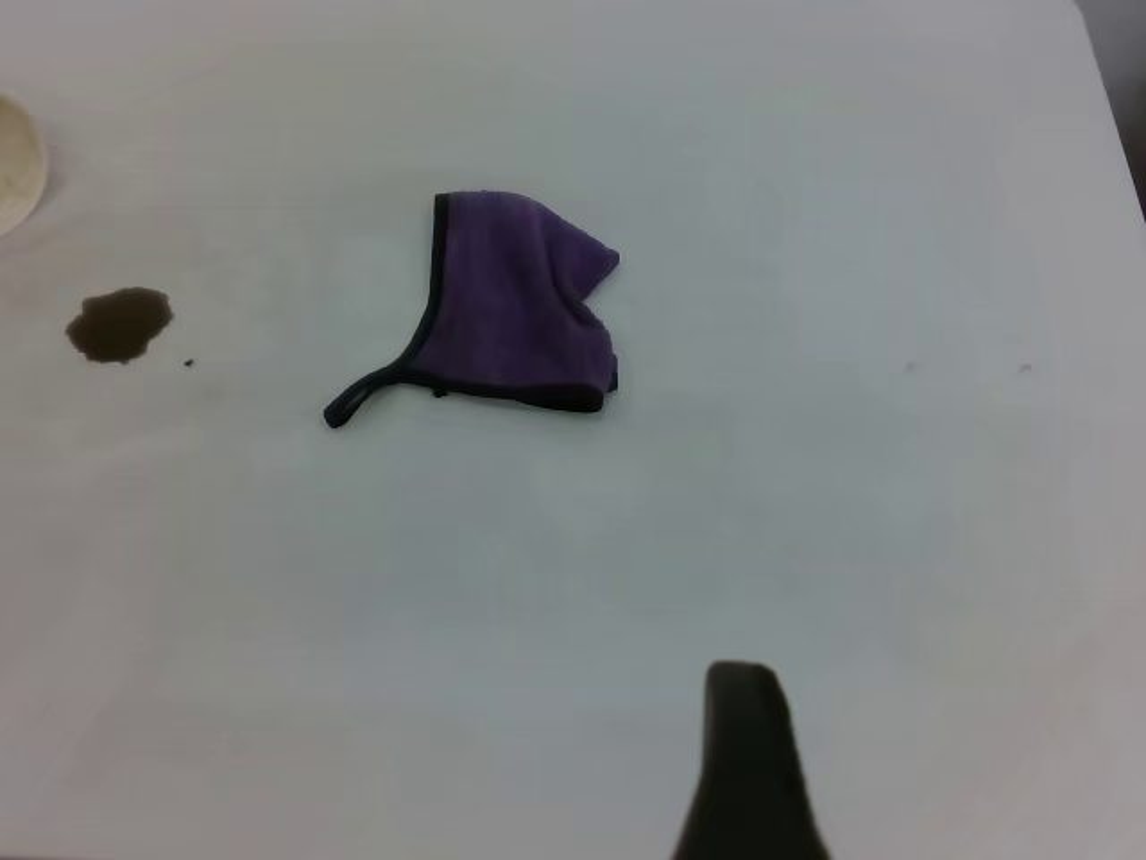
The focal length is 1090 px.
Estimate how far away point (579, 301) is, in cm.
57.9
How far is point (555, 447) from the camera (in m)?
0.55
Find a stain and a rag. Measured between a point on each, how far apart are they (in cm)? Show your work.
Stain: at (122, 326), depth ≈ 58.4 cm
Rag: at (520, 316), depth ≈ 57.9 cm
Offset across the image ≈ 21.1 cm
Depth offset = 58.4 - 57.9 = 0.5 cm
Total distance = √(offset across the image² + depth offset²) = √(21.1² + 0.5²) = 21.1 cm
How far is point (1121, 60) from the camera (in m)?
0.85
